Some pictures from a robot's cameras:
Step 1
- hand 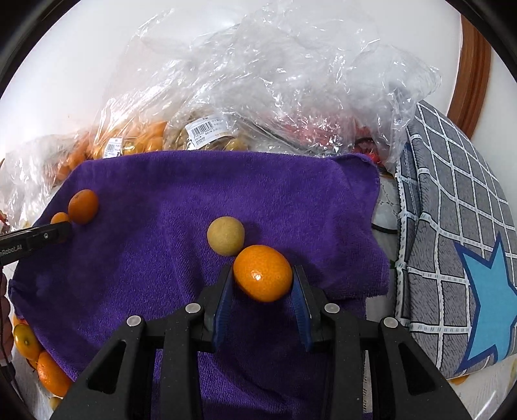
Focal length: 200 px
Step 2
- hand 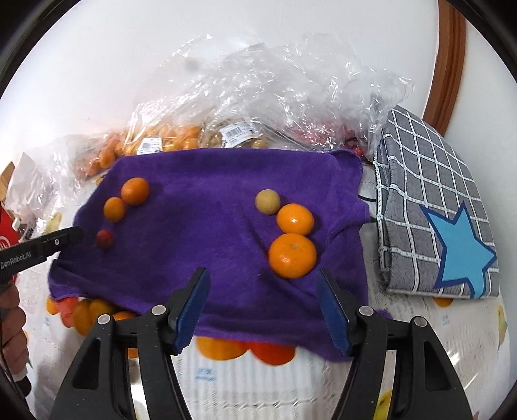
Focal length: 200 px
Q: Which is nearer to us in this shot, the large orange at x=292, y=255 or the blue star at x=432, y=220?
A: The large orange.
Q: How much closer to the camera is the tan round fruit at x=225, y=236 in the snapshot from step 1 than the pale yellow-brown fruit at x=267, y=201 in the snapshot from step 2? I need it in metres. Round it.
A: 0.08 meters.
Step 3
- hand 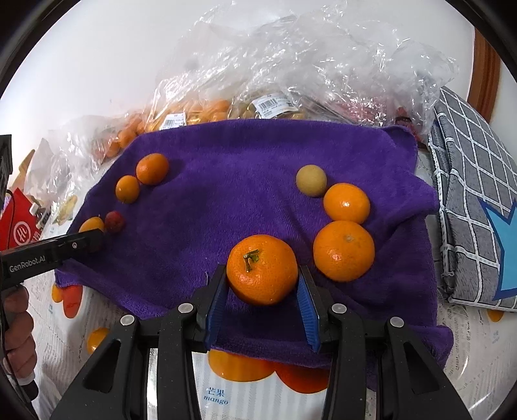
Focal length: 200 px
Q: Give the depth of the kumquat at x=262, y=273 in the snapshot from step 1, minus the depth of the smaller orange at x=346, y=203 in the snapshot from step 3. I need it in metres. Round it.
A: -0.03 meters.
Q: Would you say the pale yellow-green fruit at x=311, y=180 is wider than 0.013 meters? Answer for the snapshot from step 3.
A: Yes.
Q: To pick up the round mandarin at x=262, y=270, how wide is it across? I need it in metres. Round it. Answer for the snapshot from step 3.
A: 0.04 meters.
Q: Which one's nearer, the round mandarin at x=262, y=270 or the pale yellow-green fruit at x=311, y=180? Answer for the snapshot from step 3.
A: The round mandarin.
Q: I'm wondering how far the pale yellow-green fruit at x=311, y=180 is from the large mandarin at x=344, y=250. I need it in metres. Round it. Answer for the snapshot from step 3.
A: 0.07 meters.
